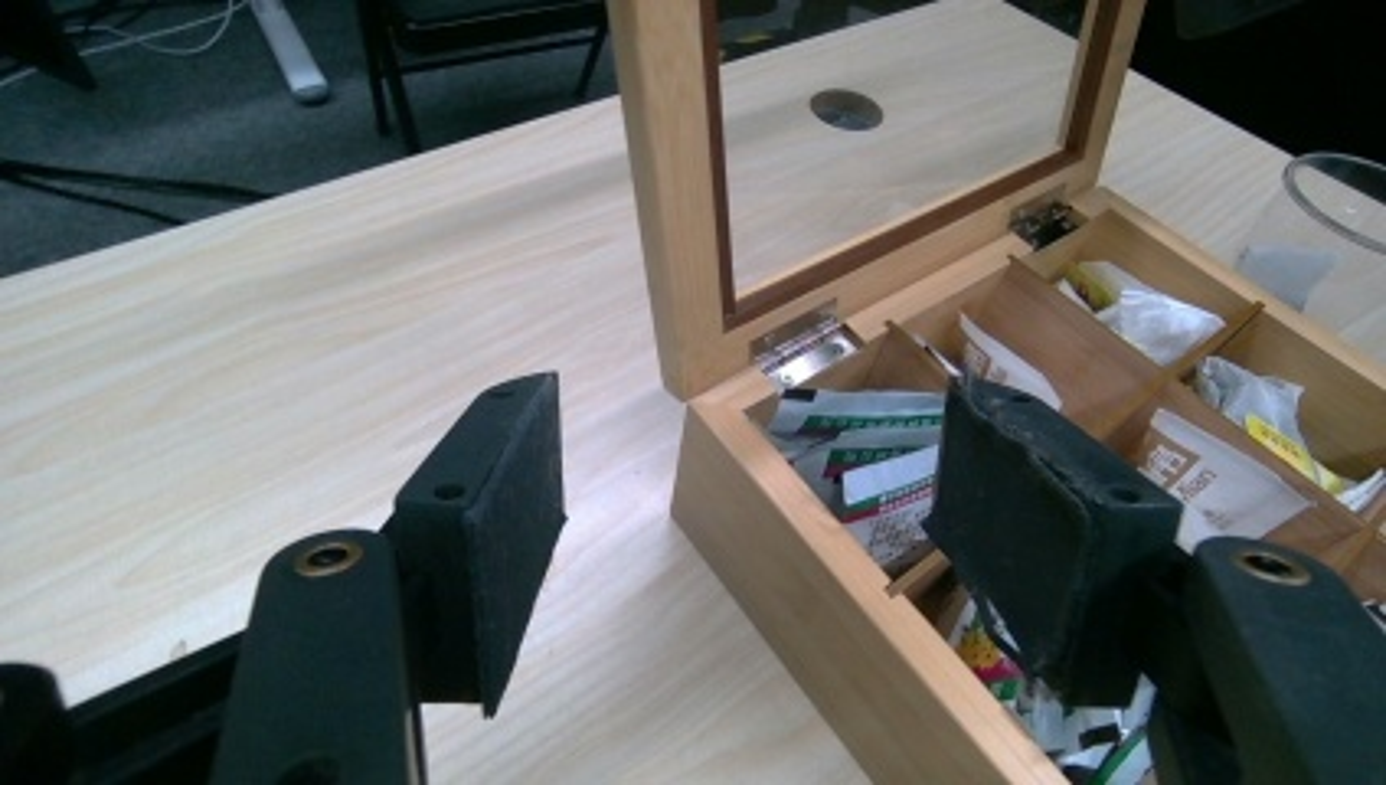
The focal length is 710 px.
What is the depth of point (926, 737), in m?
0.18
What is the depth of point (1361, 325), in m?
0.30
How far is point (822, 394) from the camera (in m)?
0.21
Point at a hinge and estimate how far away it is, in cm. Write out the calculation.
Location: (795, 351)
Opposite edges: (791, 325), (816, 371)
Size in the image = sqrt((816 - 791)**2 + (371 - 325)**2) = 52 px
True size ~ 1.7 cm
Depth = focal length * true size / size in the image = 710 * 1.7 / 52 = 23.2 cm
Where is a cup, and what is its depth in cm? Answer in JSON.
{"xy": [1312, 256], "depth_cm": 28.7}
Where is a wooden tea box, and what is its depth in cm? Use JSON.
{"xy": [776, 168], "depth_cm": 21.6}
